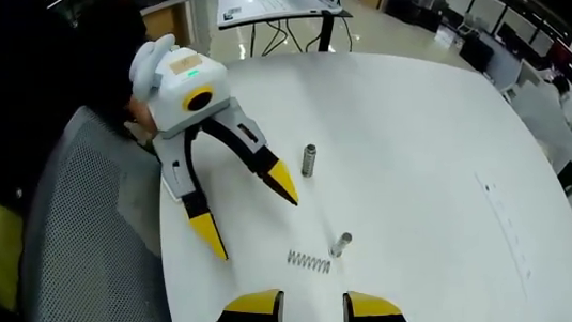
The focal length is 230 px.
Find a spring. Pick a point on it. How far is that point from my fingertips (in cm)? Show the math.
Where the fingertips would meet: at (315, 297), depth ≈ 12.5 cm
Spring: at (297, 259), depth ≈ 26.8 cm
Forward = object depth - fingertip depth = 26.8 - 12.5 = 14.3 cm
Right of the fingertips ≈ -1.7 cm
Down from the fingertips ≈ 1.8 cm
Total distance = √(forward² + right² + down²) = √(14.3² + (-1.7)² + 1.8²) = 14.5 cm
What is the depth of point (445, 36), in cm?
337.8
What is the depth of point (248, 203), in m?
0.297
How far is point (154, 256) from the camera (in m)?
0.260
